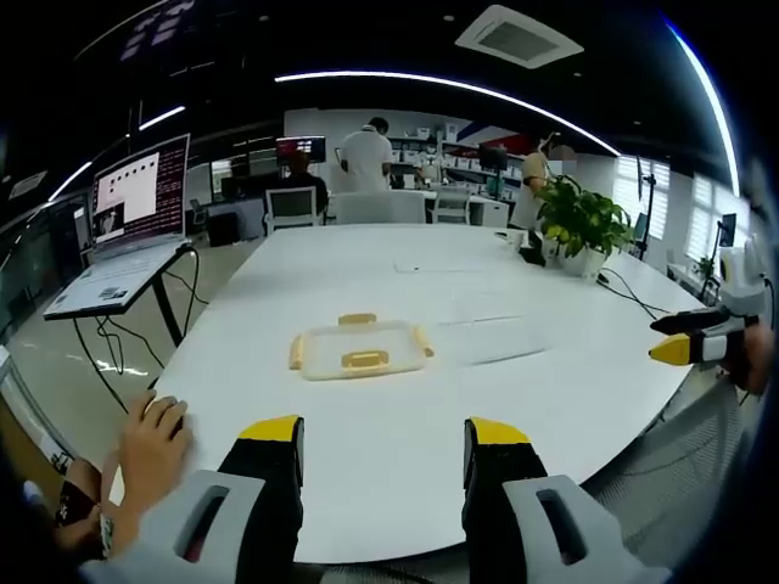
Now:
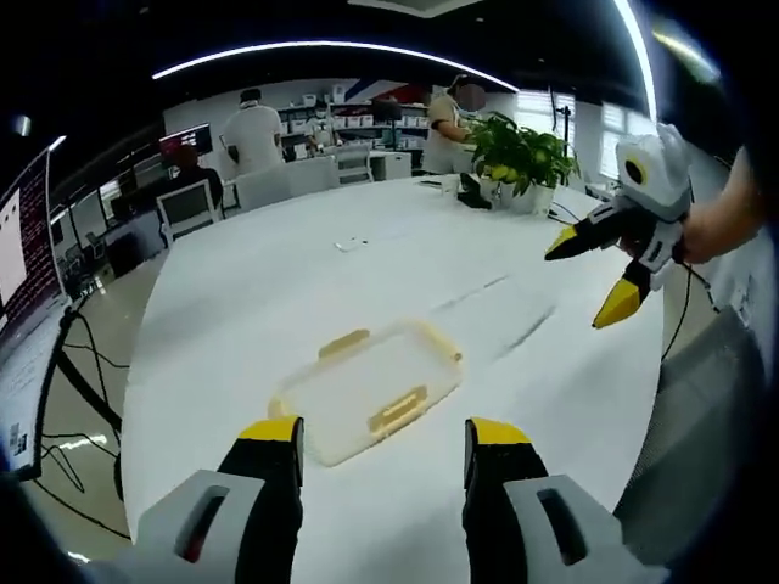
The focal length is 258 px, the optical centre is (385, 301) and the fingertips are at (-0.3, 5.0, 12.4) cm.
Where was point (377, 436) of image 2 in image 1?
[347, 372]
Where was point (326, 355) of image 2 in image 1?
[343, 324]
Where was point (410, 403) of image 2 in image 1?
[373, 358]
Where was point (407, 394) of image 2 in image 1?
[372, 351]
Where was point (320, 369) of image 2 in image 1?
[336, 331]
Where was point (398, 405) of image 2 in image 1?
[363, 355]
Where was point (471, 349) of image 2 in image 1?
[446, 353]
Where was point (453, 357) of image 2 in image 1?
[424, 350]
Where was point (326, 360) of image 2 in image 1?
[342, 327]
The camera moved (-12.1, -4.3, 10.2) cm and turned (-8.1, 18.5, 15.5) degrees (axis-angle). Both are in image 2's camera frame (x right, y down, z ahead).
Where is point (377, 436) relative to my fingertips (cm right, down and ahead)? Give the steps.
Same point in image 1: (347, 372)
Lens distortion: small
Corrected for the turn = (347, 372) rotated by (8.1, -18.5, -15.5) degrees = (276, 358)
Disparity in x = 276 - 377 = -101 px
Pixels from centre = 276 - 385 = -109 px
Depth = (focal length · move right - pixels from centre · move ahead) / disparity = (258 · (-12.1) - (-109) · 10.2) / (-101) = (-3121.8 - (-1111.8)) / (-101) = -2010 / (-101) = 19.9 cm
Right of the camera ≈ -0.7 cm
Down from the camera ≈ 11.5 cm
Offset = (right, down, depth) - fingertips = (-0.7, 11.5, 19.9) - (-0.3, 5.0, 12.4) = (-0.4, 6.5, 7.5) cm
Would the fingertips close on that exact spot? no
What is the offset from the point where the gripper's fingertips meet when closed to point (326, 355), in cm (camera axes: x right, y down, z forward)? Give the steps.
Same point in image 1: (343, 324)
Lens distortion: small
Corrected for the turn = (343, 324) rotated by (8.1, -18.5, -15.5) degrees = (255, 312)
Disparity in x = 255 - 326 = -71 px
Pixels from centre = 255 - 385 = -130 px
Depth = (focal length · move right - pixels from centre · move ahead) / disparity = (258 · (-12.1) - (-130) · 10.2) / (-71) = (-3121.8 - (-1326)) / (-71) = -1795.8 / (-71) = 25.3 cm
Right of the camera ≈ -5.9 cm
Down from the camera ≈ 5.5 cm
Offset = (right, down, depth) - fingertips = (-5.9, 5.5, 25.3) - (-0.3, 5.0, 12.4) = (-5.6, 0.5, 12.9) cm
Would the fingertips close on that exact spot? no
